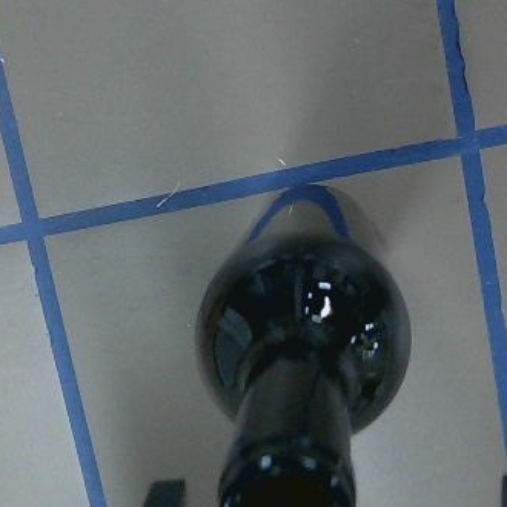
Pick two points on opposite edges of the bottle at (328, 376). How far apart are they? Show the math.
Actual size ~ 5.8 cm
Edges: (214, 390), (405, 367)
Size in pixels = sqrt((405 - 214)**2 + (390 - 367)**2) = 192 px
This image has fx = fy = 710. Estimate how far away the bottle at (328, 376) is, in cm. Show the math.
Distance = focal length * actual size / size in pixels = 710 * 5.8 / 192 = 21.4 cm
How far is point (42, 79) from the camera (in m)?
0.383
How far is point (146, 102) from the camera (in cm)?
38.0
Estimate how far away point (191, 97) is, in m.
0.378
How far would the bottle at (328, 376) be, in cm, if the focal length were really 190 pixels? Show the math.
Distance = focal length * actual size / size in pixels = 190 * 5.8 / 192 = 5.7 cm
